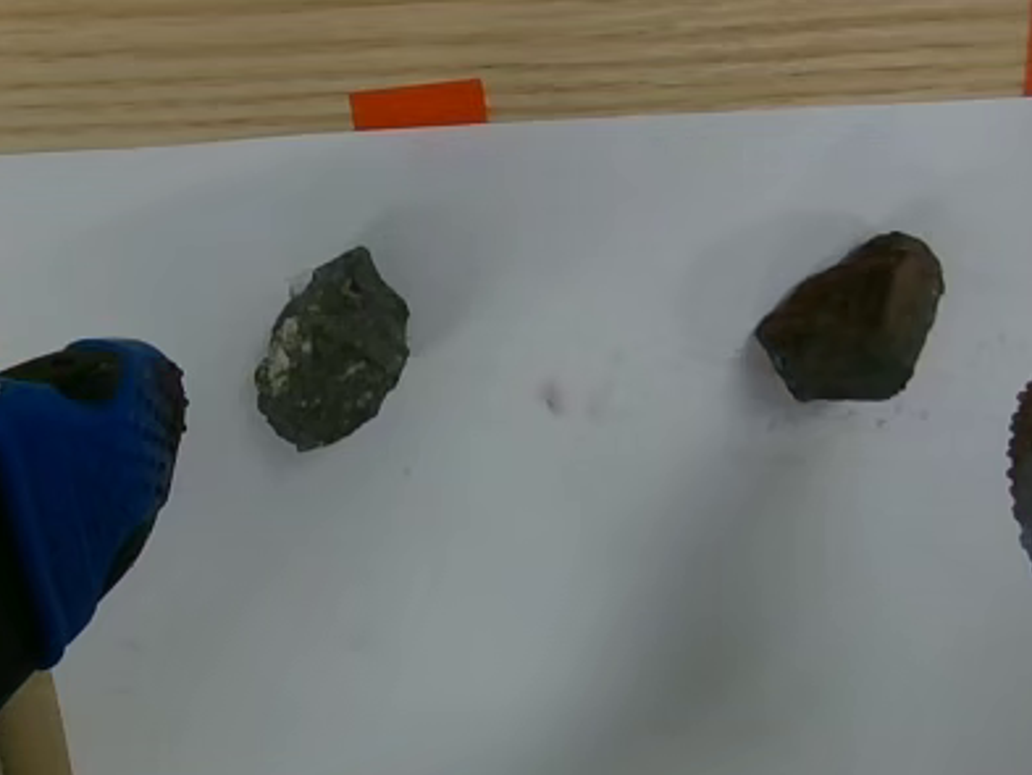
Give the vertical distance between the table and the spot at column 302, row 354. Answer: 1.6 centimetres.
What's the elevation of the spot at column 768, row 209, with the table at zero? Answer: 0.0 centimetres.
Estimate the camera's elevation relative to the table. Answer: 15.8 centimetres.
